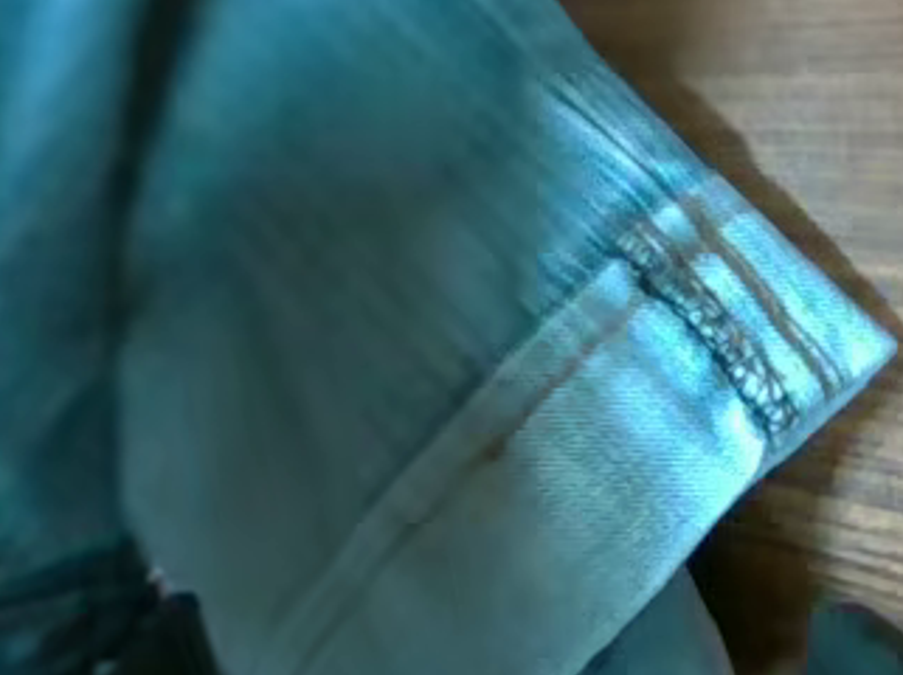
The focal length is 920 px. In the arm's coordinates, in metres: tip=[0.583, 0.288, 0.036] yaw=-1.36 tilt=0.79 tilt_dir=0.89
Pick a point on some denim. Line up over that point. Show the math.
Denim: pixel (195, 262)
Going straight down, the gripper lands at: (672, 596)
Gap right in the picture ≈ -0.090 m
Gap up in the picture ≈ 0.055 m
Picture right, in the arm's axes = (cos(yaw), sin(yaw)) = (cos(-1.36), sin(-1.36)) = (0.209, -0.978)
Picture up, in the arm's axes = (-sin(yaw), cos(yaw)) = (0.978, 0.209)
Move = gap right * picture right + gap up * picture up = -0.090 * (0.209, -0.978) + 0.055 * (0.978, 0.209) = (0.035, 0.100) m
New position = tip + move = (0.583, 0.288) + (0.035, 0.100) = (0.618, 0.388) m
Distance to move = sqrt(0.035^2 + 0.100^2) = 0.106 m
Lined up already (within 0.02 m)? 0.106 >= 0.02, so no
